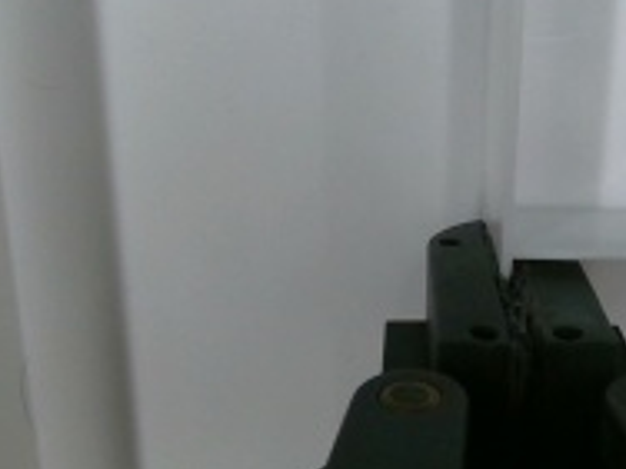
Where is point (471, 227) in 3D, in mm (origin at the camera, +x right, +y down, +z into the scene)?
(33, -1, 148)

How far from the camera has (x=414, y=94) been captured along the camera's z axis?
6.91 inches

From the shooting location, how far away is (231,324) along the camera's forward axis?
0.645 ft

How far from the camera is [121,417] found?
0.207 meters

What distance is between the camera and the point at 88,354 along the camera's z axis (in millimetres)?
203

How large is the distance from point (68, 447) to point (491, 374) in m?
0.155

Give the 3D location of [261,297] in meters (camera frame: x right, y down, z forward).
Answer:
(-0.013, 0.017, 0.193)

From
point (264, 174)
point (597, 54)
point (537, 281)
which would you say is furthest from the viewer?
point (264, 174)

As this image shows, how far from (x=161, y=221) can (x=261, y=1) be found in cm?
6.1

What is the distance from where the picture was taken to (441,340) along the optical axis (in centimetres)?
8.4

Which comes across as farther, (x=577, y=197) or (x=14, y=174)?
(x=14, y=174)

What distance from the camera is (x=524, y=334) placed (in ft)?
0.292

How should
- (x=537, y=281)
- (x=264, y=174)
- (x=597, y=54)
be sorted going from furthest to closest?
(x=264, y=174) > (x=597, y=54) > (x=537, y=281)

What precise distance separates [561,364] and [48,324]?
0.154 meters

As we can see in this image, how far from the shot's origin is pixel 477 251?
12.6cm

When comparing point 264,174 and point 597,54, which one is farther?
point 264,174

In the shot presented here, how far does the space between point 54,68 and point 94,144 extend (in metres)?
0.020

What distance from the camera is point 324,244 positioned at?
0.612 ft

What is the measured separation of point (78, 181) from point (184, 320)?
45 millimetres

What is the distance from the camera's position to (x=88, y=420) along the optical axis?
0.206 m

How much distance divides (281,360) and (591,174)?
0.093 meters

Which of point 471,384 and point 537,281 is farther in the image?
point 537,281

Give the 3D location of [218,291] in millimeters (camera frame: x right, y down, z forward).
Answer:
(-24, 15, 196)
